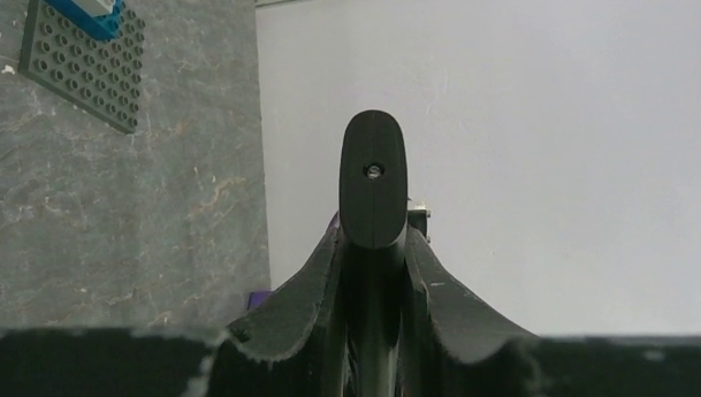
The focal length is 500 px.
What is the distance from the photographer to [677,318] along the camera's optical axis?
0.756 meters

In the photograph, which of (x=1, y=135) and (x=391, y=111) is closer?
(x=1, y=135)

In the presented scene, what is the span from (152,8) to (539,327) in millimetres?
721

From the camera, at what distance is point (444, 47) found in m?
0.889

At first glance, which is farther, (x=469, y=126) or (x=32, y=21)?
(x=469, y=126)

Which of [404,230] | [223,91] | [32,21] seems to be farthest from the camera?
[223,91]

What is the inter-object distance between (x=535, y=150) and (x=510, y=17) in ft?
0.820

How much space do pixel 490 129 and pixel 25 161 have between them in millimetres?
687

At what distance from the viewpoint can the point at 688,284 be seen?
757mm

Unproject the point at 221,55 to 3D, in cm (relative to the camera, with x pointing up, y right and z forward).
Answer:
(21.0, -18.8, 73.2)

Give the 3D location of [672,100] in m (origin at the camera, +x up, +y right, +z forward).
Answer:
(0.165, 0.545, 0.794)

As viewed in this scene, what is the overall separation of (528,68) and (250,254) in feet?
1.872

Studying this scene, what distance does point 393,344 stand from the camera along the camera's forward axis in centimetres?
12.1

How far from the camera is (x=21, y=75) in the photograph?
14.97 inches

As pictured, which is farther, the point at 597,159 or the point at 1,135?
the point at 597,159

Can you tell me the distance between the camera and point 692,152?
0.778 metres

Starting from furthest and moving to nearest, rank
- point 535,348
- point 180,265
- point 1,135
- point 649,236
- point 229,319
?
point 649,236 > point 229,319 > point 180,265 > point 1,135 > point 535,348

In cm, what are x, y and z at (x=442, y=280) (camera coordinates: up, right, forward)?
(-1.7, 2.0, 10.5)

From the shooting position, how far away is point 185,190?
0.596 m

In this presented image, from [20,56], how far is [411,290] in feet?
1.318

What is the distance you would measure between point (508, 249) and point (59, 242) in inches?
25.63

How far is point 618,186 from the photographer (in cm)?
79.7

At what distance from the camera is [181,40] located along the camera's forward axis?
2.045 ft
